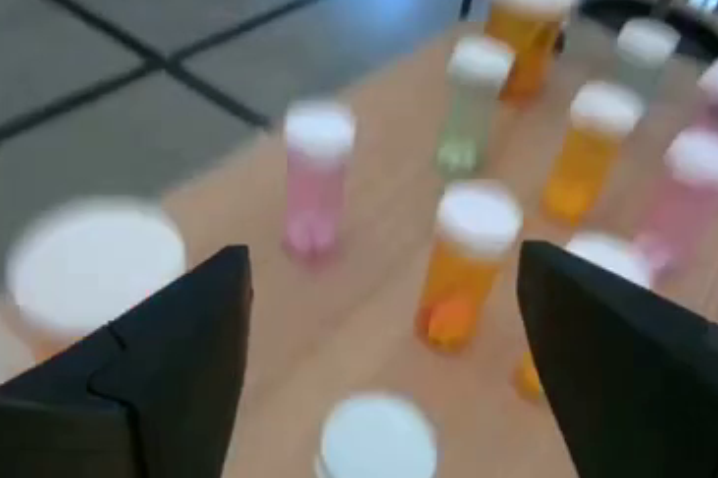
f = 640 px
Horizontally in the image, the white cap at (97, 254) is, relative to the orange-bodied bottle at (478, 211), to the left.
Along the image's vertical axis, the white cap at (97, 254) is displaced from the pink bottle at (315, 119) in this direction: down.
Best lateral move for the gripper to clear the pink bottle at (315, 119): right.
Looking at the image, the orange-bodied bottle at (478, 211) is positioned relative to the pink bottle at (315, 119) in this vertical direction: down.
